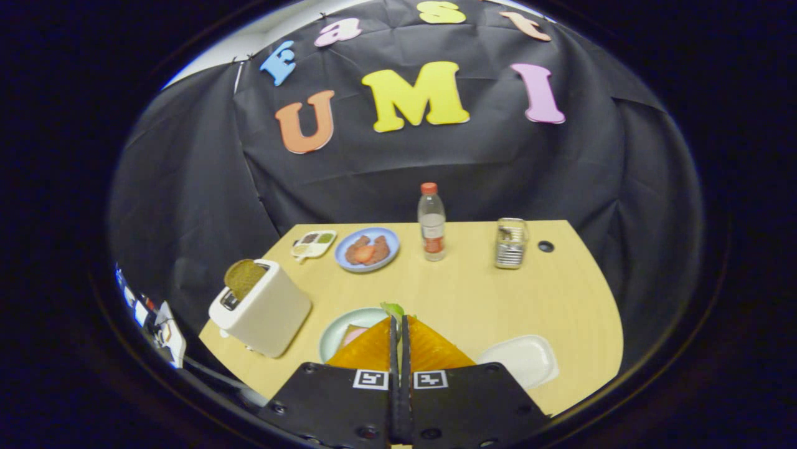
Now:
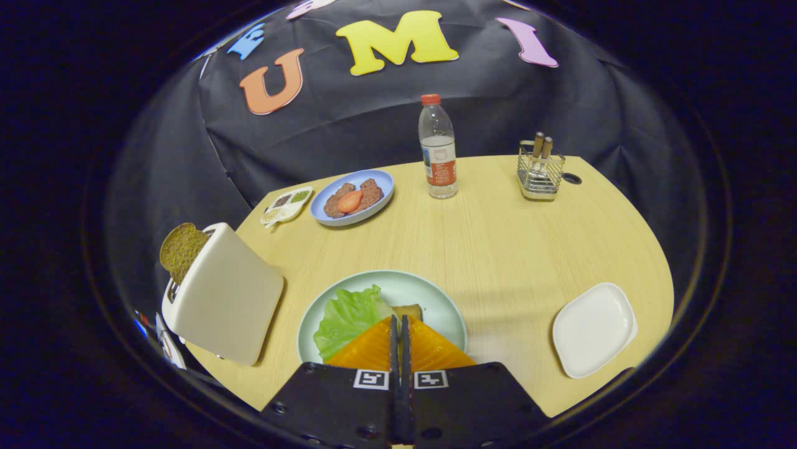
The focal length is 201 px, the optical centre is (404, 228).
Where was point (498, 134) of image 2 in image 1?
[495, 198]
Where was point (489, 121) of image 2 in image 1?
[489, 185]
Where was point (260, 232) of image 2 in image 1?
[291, 261]
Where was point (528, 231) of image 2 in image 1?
[488, 292]
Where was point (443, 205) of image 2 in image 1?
[431, 266]
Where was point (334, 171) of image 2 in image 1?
[354, 217]
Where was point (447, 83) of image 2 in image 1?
[455, 147]
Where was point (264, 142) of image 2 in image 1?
[296, 180]
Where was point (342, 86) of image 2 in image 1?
[366, 140]
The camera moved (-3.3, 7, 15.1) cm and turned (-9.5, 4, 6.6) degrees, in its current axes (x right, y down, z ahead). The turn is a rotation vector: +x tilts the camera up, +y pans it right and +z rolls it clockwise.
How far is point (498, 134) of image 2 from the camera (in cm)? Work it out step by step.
In image 1: (495, 198)
Lens distortion: too large to triangulate
Depth ≈ 55.4 cm
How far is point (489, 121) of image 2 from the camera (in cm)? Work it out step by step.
In image 1: (489, 185)
Lens distortion: too large to triangulate
Depth ≈ 52.3 cm
